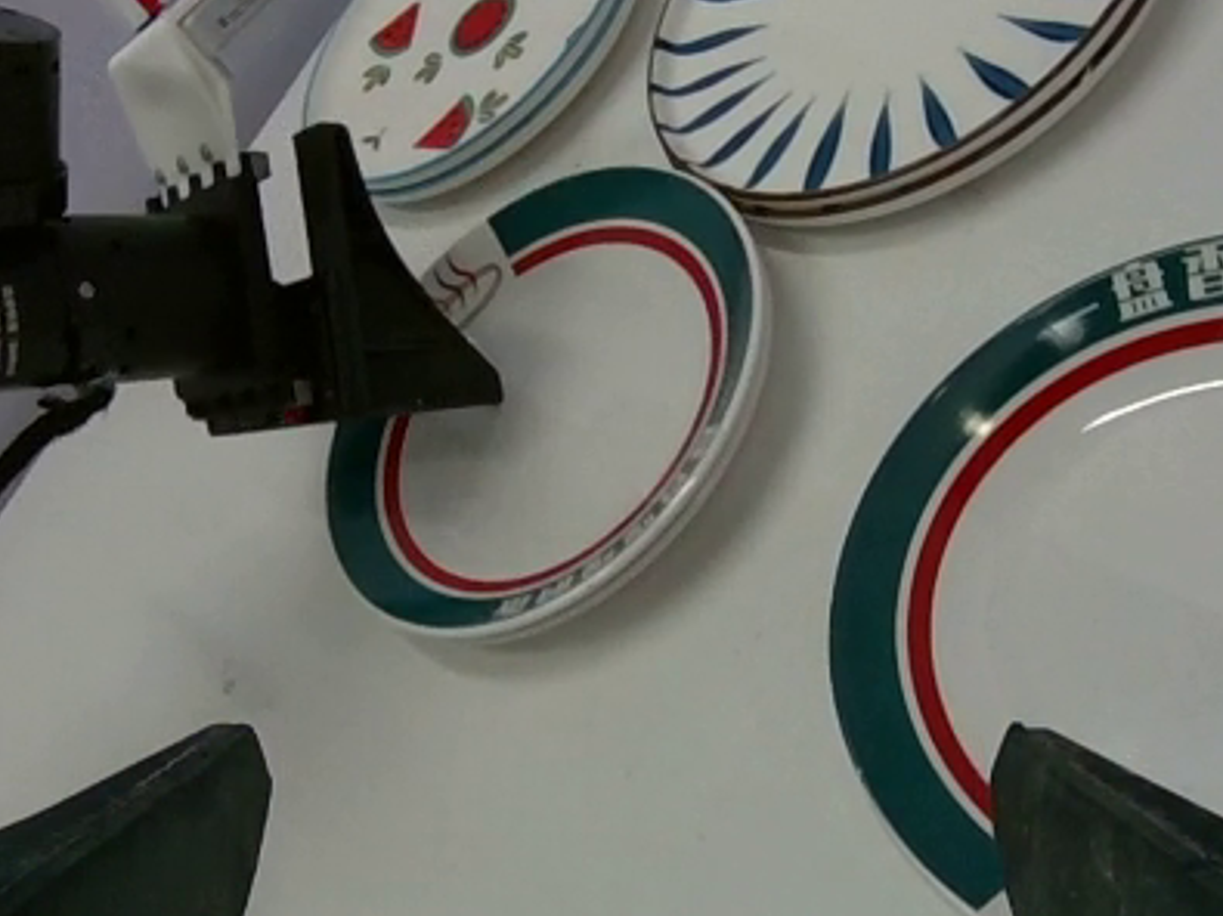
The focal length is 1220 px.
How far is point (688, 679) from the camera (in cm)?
38.6
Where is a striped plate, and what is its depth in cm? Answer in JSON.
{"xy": [896, 4], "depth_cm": 44.2}
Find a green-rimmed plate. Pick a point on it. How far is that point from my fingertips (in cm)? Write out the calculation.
Where the fingertips would meet: at (621, 750), depth ≈ 14.9 cm
Green-rimmed plate: at (614, 298), depth ≈ 46.3 cm
Forward = object depth − fingertip depth = 46.3 − 14.9 = 31.4 cm
Right of the fingertips ≈ -0.2 cm
Down from the fingertips ≈ -12.7 cm
Total distance = √(forward² + right² + down²) = √(31.4² + (-0.2)² + (-12.7)²) = 33.9 cm
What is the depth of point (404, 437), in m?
0.493
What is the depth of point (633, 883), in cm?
36.7
